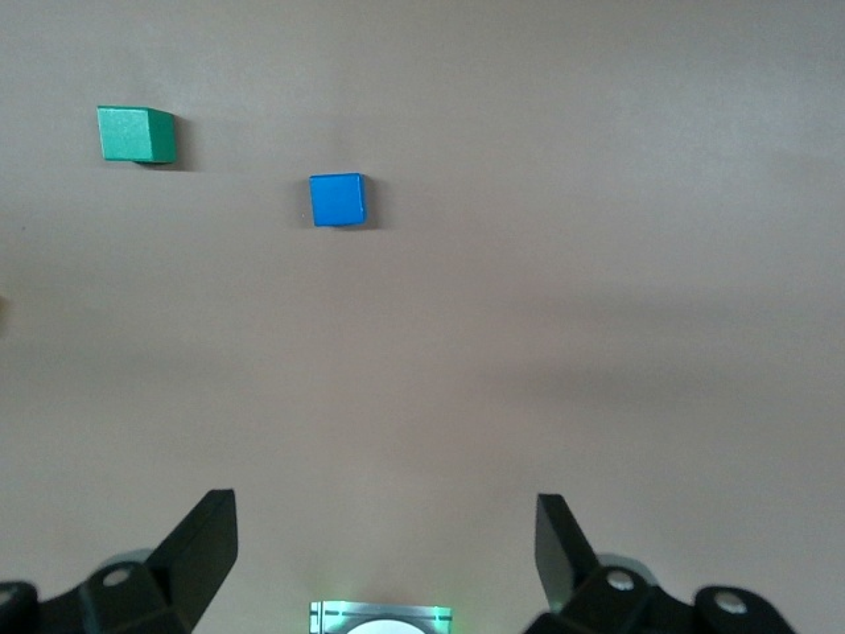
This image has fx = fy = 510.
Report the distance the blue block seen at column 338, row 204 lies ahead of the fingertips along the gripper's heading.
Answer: 37.1 cm.
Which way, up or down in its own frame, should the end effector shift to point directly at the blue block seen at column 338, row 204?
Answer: Up.
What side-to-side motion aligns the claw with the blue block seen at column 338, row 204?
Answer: Left 7.4 cm.
